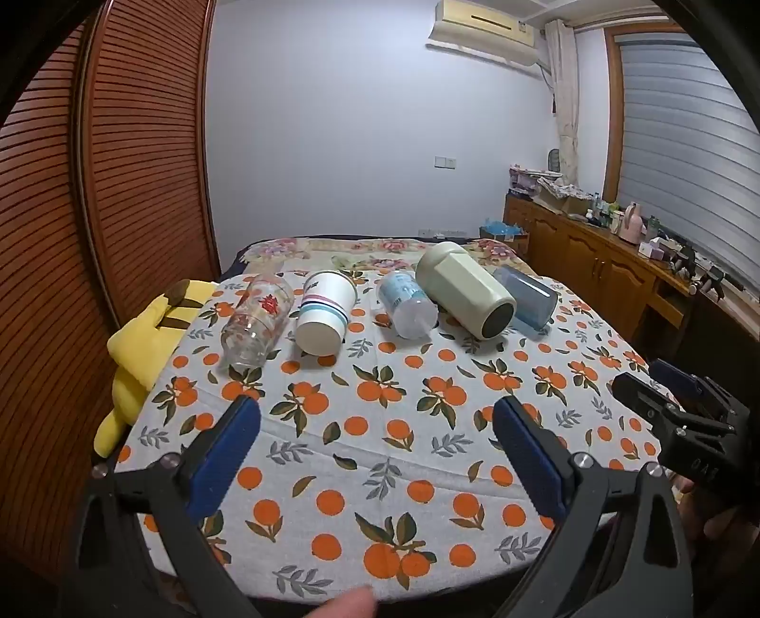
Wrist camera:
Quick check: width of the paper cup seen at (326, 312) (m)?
0.057 metres

